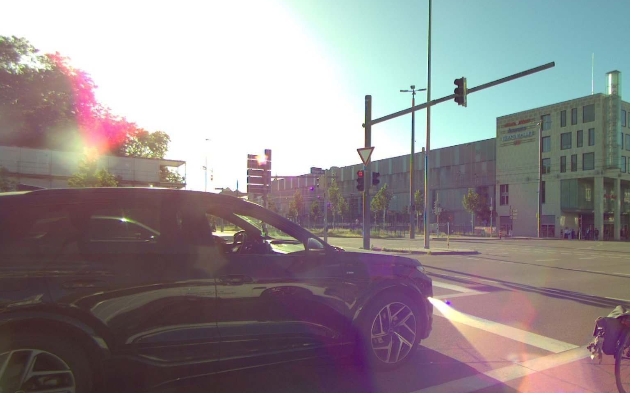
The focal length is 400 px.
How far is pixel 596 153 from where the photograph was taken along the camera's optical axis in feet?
188

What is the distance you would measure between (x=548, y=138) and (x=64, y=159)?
2634 inches

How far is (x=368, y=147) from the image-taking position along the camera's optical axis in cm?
1618

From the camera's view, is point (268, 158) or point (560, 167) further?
point (560, 167)

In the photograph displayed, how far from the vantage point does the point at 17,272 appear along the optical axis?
257cm

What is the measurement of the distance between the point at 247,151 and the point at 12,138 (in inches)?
1272

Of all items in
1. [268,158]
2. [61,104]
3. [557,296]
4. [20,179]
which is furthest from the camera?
[61,104]

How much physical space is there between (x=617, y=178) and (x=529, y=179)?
491 inches

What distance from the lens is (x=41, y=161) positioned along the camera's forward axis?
140 ft

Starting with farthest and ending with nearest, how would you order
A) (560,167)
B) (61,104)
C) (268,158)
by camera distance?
(560,167)
(61,104)
(268,158)

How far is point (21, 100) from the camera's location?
160 ft

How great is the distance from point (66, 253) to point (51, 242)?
0.61ft

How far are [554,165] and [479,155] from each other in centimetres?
1481

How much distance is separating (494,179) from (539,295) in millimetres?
70178

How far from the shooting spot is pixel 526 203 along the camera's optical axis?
66251 mm

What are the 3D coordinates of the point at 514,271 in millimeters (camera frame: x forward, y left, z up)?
(10785, -5580, -2019)

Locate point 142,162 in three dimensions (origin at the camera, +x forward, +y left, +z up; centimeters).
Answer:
(4712, 1917, 361)

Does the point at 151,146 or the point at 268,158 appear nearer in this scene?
the point at 268,158

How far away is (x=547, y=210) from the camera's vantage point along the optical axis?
63.0 metres

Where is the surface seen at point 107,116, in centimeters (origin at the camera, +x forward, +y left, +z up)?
(5398, 2605, 967)

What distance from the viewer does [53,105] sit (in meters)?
49.3

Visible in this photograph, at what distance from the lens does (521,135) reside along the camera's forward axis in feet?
222
